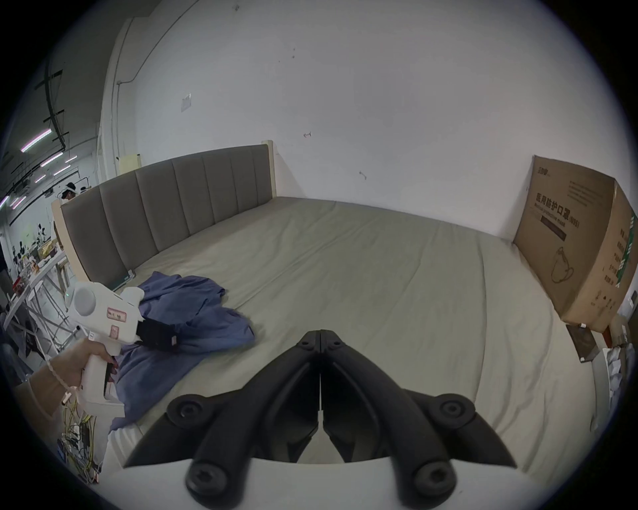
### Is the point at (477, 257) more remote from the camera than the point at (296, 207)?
no

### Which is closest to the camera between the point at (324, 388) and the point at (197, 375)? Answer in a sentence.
It's the point at (324, 388).

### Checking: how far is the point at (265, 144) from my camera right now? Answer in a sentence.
I'd say 1.057 m.

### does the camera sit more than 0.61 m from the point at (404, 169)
yes

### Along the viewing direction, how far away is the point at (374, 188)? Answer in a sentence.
The camera is 0.931 m from the point at (374, 188).

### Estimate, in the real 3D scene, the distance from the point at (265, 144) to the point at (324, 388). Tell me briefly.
About 1.302 m apart.

